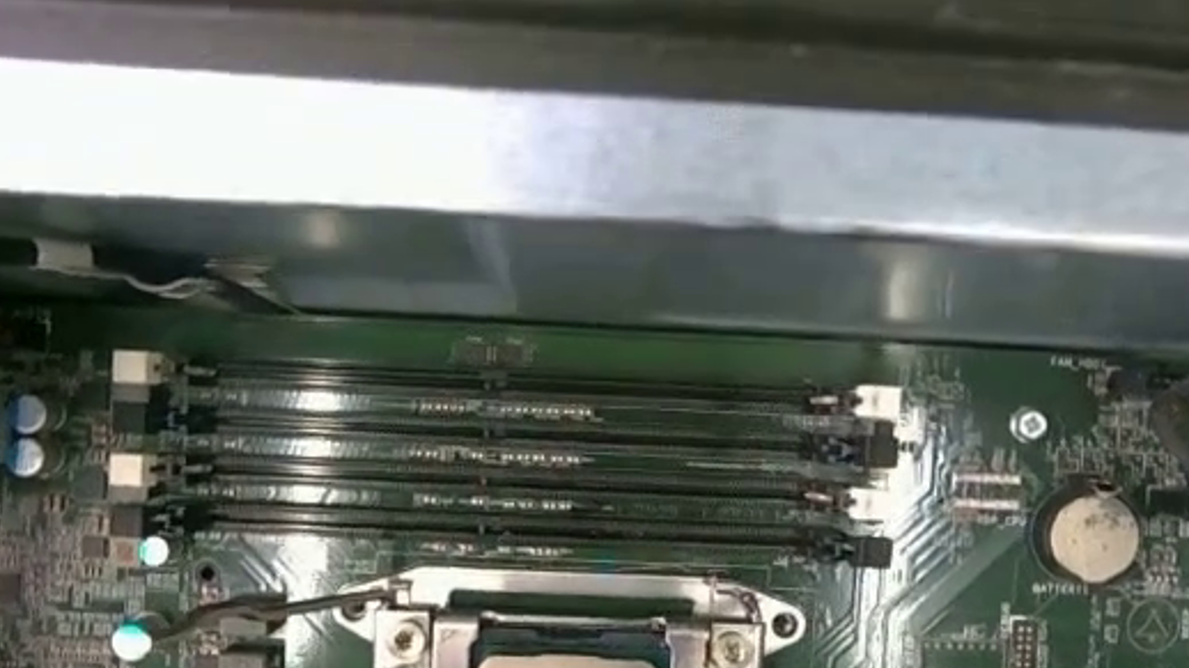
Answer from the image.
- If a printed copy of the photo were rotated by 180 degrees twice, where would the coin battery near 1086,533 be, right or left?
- Right
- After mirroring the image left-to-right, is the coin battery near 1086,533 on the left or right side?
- Left
